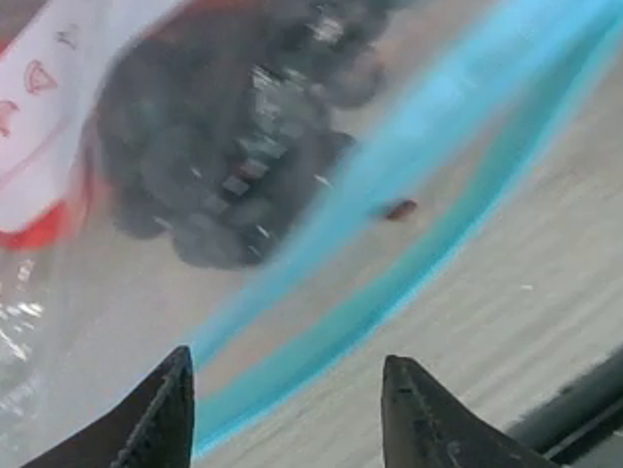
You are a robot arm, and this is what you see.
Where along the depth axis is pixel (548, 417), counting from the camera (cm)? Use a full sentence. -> Pixel (548, 417) lies at roughly 35.9 cm from the camera.
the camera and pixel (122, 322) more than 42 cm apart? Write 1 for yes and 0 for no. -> 0
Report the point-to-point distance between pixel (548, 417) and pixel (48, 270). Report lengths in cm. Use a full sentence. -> The real-world distance between pixel (548, 417) and pixel (48, 270) is approximately 23.1 cm.
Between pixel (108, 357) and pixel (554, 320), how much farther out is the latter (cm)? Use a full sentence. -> The depth gap between pixel (108, 357) and the farther pixel (554, 320) is 4.4 cm.
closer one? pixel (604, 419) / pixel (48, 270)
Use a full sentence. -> Measured from the camera, the closer of pixel (604, 419) and pixel (48, 270) is pixel (48, 270).
